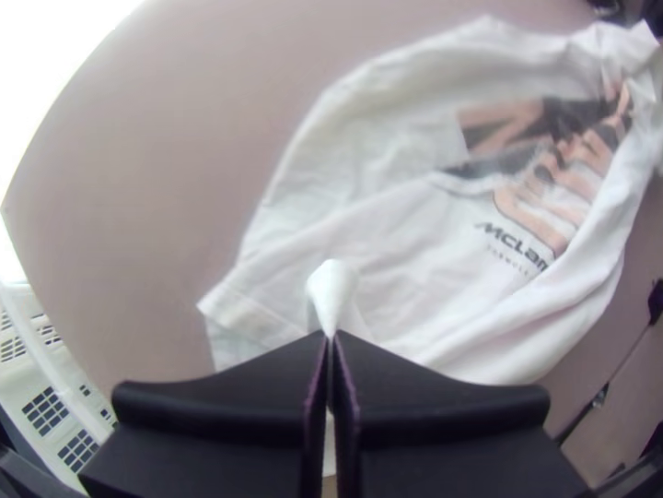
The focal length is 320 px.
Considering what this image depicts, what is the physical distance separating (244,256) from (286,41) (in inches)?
7.84

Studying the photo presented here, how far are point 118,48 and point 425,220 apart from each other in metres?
0.381

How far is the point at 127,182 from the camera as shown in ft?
0.857

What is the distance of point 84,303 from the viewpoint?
0.274 meters

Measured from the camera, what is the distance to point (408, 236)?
0.763ft

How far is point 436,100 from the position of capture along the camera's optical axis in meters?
0.246

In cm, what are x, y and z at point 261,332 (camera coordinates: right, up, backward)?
(-5.5, -6.5, -23.9)

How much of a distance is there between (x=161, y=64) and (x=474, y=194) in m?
0.322

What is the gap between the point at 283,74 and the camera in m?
0.250

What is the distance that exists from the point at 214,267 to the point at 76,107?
27.1cm

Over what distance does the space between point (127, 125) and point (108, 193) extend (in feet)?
0.235

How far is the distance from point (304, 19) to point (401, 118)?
137 millimetres

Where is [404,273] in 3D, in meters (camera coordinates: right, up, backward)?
(0.054, -0.018, -0.229)

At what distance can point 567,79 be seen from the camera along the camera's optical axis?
0.236 meters

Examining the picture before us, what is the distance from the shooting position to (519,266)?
0.682 ft

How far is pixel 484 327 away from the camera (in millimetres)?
200

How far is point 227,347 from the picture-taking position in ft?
0.873

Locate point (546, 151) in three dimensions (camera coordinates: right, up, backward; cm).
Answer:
(19.9, 9.1, -23.6)

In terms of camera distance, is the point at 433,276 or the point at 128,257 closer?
the point at 433,276
